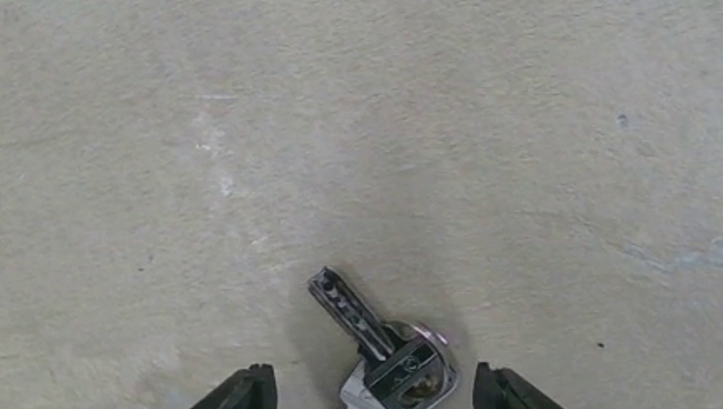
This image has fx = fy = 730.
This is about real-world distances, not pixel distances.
the spot at (167, 40)–the spot at (25, 40) distance: 3.2 centimetres
sensor-to-spot at (478, 366) distance: 15.4 centimetres
measured depth of the spot at (25, 40): 16.0 centimetres
distance the spot at (2, 30) to the spot at (687, 152): 14.8 centimetres
the spot at (45, 147) distance from viewpoint: 16.6 centimetres
the spot at (2, 30) depth: 16.0 centimetres
